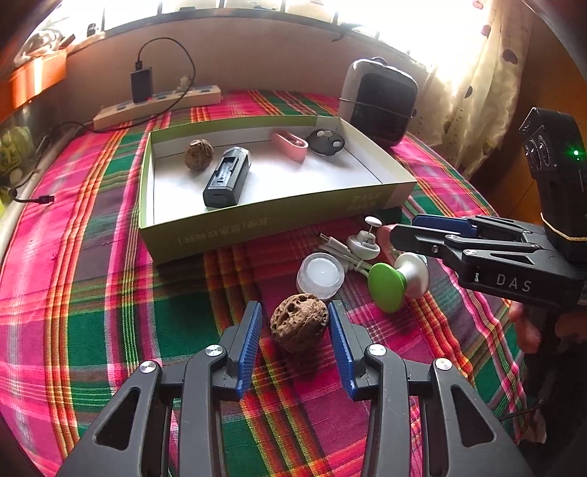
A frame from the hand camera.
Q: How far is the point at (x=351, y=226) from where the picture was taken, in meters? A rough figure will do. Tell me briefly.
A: The point at (x=351, y=226) sits 0.19 meters from the camera.
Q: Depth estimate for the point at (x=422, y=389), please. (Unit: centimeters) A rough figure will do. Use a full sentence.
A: The distance from the camera to the point at (x=422, y=389) is 6 centimeters.
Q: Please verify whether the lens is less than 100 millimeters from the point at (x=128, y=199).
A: No.
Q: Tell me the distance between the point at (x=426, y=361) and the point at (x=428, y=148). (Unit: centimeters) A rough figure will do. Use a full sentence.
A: The vector from the point at (x=426, y=361) to the point at (x=428, y=148) has a length of 47 centimeters.
